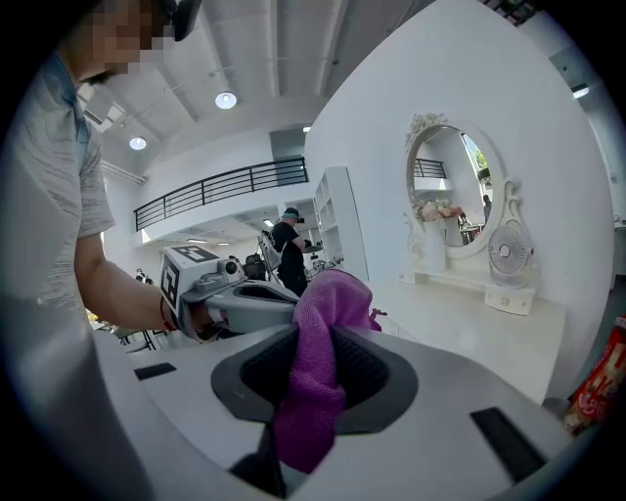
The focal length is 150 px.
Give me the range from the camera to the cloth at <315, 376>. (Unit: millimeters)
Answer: The distance from the camera to the cloth at <315, 376> is 85 mm.
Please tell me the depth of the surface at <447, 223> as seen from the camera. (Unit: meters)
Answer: From the viewpoint of this photo, the surface at <447, 223> is 0.522 m away.
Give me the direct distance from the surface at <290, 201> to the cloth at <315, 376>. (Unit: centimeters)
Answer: Measured in 3D, the distance from the surface at <290, 201> to the cloth at <315, 376> is 391.1 cm.
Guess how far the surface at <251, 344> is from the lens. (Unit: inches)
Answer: From the lens, the surface at <251, 344> is about 2.7 in away.
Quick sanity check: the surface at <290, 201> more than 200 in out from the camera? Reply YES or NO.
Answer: NO
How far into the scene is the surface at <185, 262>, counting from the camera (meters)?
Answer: The z-distance from the camera to the surface at <185, 262> is 0.135 m.
